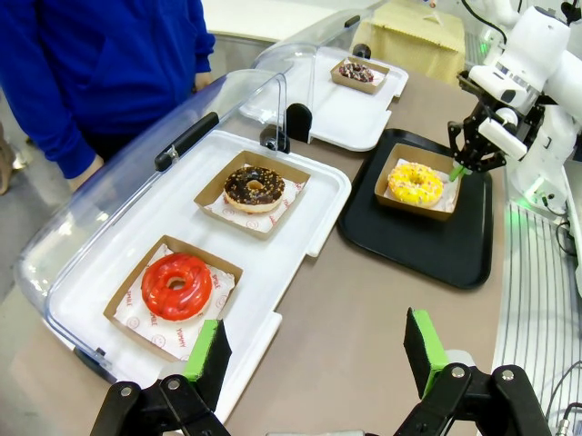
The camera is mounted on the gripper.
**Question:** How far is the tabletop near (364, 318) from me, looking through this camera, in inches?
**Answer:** approximately 16.3 in

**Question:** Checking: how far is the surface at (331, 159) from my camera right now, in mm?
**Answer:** approximately 619 mm

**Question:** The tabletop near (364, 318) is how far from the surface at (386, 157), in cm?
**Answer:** approximately 34.8 cm

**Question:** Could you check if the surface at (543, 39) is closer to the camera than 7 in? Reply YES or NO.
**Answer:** NO

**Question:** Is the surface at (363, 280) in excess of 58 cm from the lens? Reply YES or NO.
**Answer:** NO

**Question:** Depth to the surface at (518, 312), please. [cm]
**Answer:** approximately 57.7 cm

